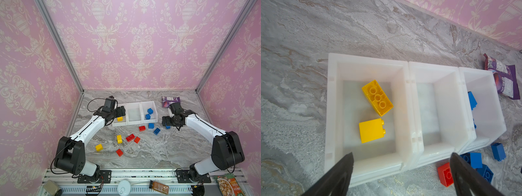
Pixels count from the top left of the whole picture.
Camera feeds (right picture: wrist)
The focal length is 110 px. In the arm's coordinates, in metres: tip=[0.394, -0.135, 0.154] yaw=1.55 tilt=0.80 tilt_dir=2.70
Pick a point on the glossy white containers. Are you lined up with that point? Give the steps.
Glossy white containers: at (368, 60)
Spot straight below the gripper: (373, 140)
Error right in the picture ~ -0.027 m
Error up in the picture ~ 0.117 m
Picture right, in the arm's axes = (cos(yaw), sin(yaw)) = (cos(1.55), sin(1.55)) = (0.021, 1.000)
Picture up, in the arm's axes = (-sin(yaw), cos(yaw)) = (-1.000, 0.021)
Move = error right * picture right + error up * picture up = -0.027 * (0.021, 1.000) + 0.117 * (-1.000, 0.021) = (-0.118, -0.025) m
New position = tip + move = (0.394, -0.135) + (-0.118, -0.025) = (0.276, -0.160) m
Distance to move = sqrt((-0.118)**2 + (-0.025)**2) = 0.121 m
Lined up (within 0.02 m)? 0.121 >= 0.02, so no
